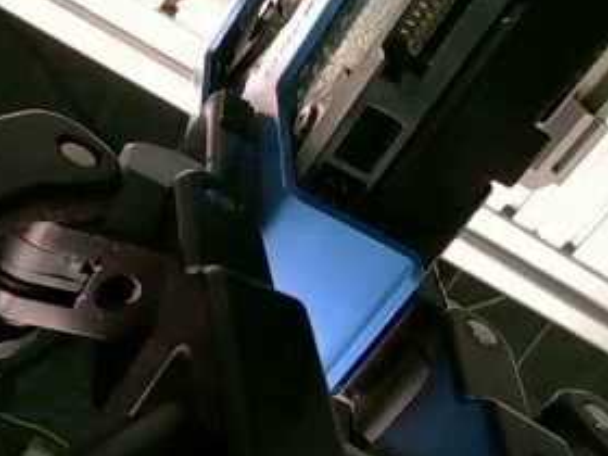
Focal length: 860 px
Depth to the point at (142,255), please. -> Approximately 11.0 centimeters
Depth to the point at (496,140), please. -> Approximately 12.6 centimeters
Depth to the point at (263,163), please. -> Approximately 14.3 centimeters
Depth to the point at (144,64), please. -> Approximately 40.5 centimeters
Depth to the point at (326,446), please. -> Approximately 8.2 centimeters
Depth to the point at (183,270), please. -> Approximately 10.1 centimeters
